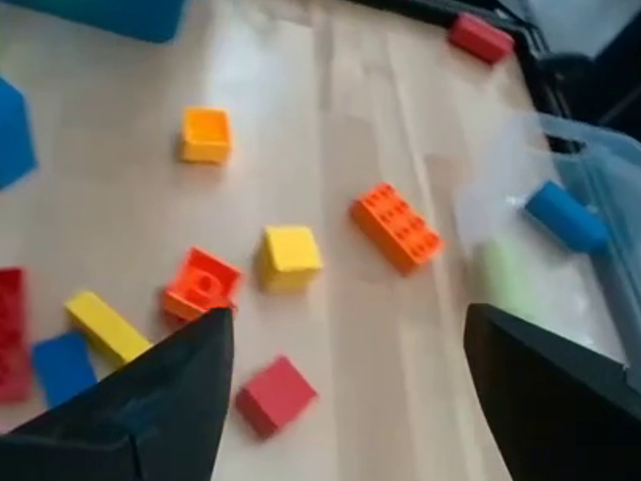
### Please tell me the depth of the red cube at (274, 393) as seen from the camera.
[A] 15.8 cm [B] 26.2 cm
[B] 26.2 cm

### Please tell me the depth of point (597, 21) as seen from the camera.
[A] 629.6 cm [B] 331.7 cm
[B] 331.7 cm

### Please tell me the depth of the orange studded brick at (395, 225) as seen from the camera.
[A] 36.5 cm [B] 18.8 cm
[A] 36.5 cm

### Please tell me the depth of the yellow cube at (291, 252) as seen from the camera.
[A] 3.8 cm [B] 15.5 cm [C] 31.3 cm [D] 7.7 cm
[C] 31.3 cm

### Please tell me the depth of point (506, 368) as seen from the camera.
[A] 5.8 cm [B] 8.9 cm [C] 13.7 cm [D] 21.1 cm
[B] 8.9 cm

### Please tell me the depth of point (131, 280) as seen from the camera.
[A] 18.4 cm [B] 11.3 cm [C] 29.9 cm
[C] 29.9 cm

